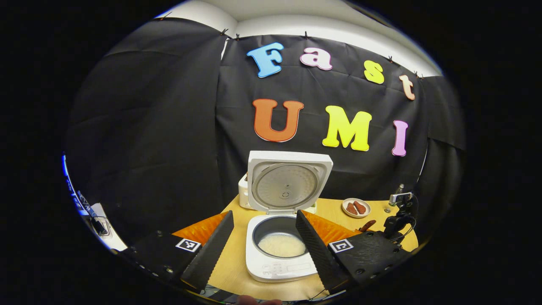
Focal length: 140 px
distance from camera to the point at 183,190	25.6 inches
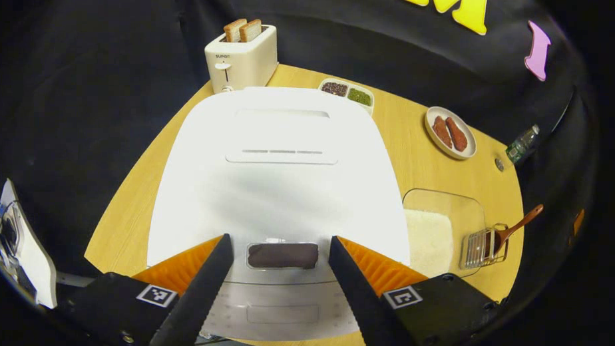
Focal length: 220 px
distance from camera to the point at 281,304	5.2 inches
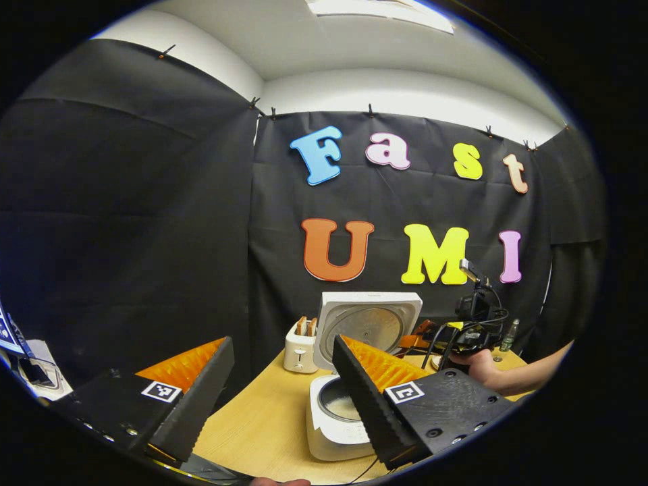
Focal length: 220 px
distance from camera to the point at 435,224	34.9 inches
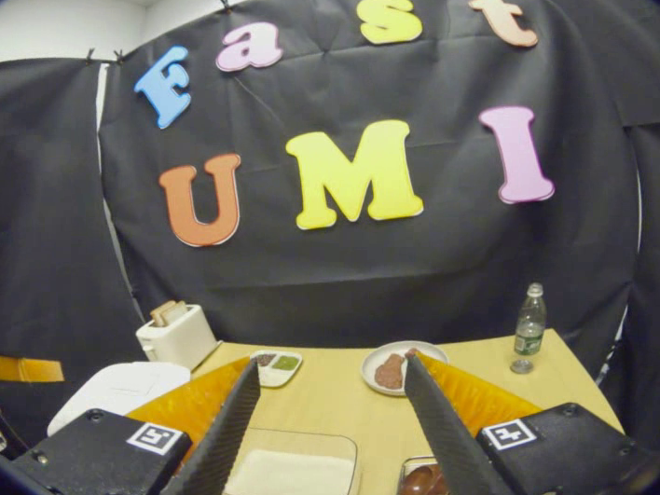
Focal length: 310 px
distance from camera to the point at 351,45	29.3 inches
